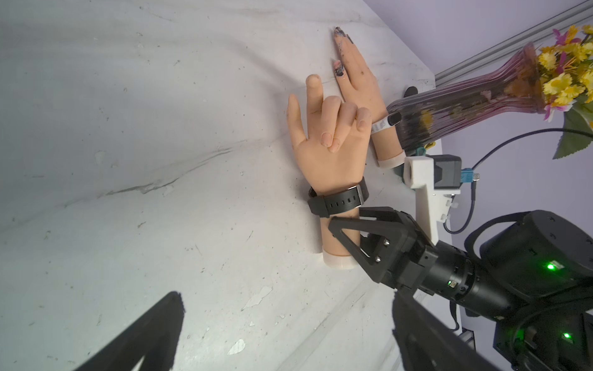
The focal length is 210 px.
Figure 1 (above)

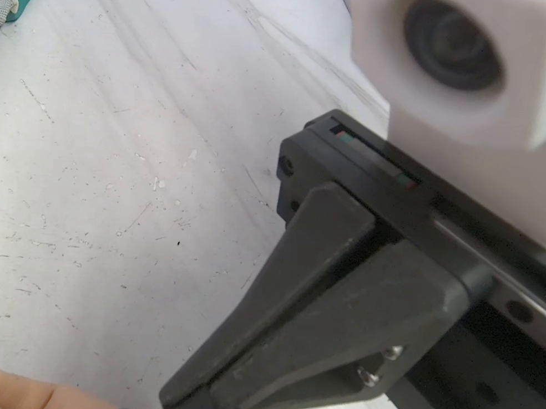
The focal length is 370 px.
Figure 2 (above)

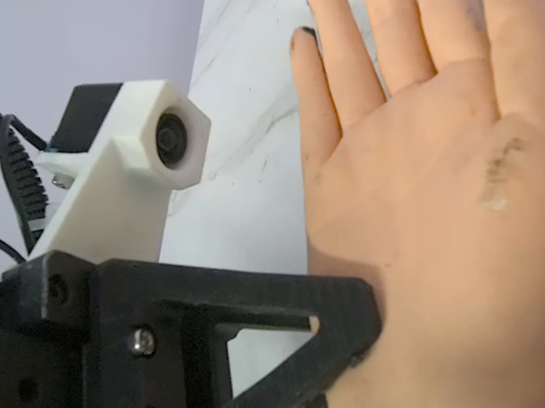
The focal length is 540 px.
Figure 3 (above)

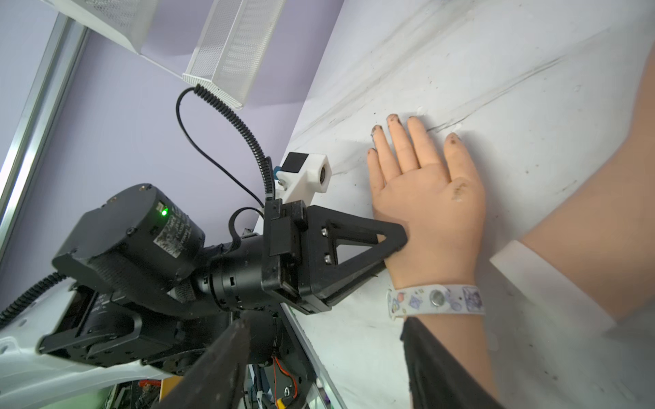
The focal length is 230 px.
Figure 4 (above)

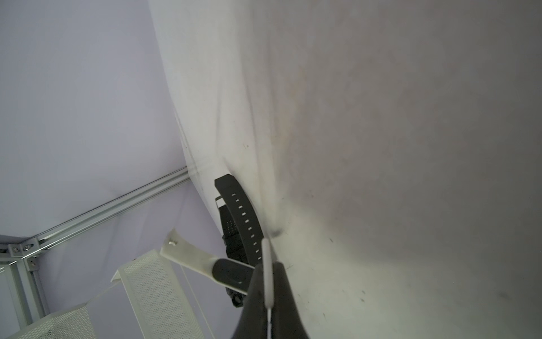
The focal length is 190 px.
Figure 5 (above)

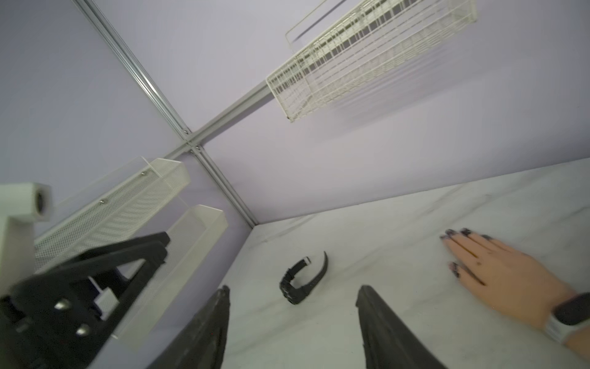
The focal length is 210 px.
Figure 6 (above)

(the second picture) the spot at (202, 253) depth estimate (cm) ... 23.8
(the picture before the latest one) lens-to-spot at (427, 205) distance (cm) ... 5.5
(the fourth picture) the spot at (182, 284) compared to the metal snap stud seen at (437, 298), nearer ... metal snap stud seen at (437, 298)
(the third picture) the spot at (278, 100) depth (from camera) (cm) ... 31.6
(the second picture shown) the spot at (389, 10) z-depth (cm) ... 6.9
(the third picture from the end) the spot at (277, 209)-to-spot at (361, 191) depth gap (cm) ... 12.2
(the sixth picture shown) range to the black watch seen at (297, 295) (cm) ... 43.7
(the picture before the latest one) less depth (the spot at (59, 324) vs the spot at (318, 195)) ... spot at (318, 195)
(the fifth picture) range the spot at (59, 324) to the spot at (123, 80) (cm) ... 41.8
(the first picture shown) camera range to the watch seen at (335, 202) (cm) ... 24.8
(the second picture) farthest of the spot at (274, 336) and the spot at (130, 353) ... spot at (130, 353)
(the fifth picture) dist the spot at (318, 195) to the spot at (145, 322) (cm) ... 40.8
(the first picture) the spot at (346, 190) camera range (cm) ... 24.4
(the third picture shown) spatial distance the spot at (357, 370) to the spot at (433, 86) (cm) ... 7.5
